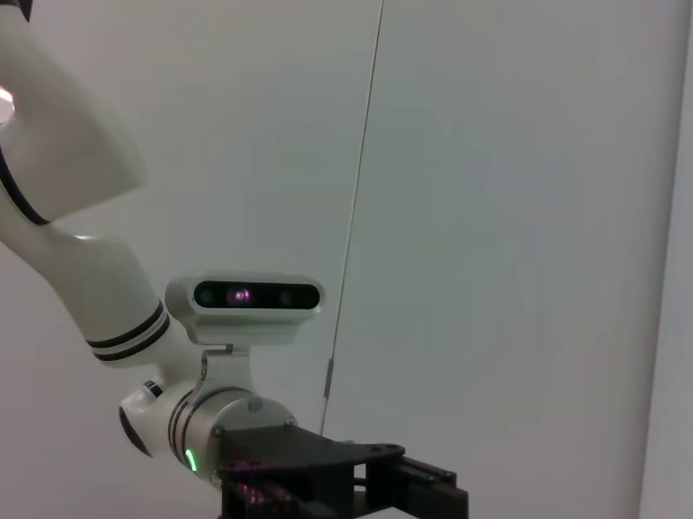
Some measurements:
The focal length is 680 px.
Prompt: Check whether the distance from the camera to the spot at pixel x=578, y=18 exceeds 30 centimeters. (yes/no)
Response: yes

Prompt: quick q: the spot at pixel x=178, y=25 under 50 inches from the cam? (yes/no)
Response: yes

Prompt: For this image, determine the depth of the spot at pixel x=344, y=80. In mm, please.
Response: About 725 millimeters.

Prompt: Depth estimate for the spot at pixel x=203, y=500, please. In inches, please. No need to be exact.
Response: It's roughly 27 inches from the lens.

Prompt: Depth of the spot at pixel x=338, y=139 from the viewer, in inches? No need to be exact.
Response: The camera is 28 inches from the spot at pixel x=338, y=139.

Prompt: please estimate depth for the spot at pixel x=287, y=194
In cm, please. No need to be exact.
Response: Maybe 71 centimeters.

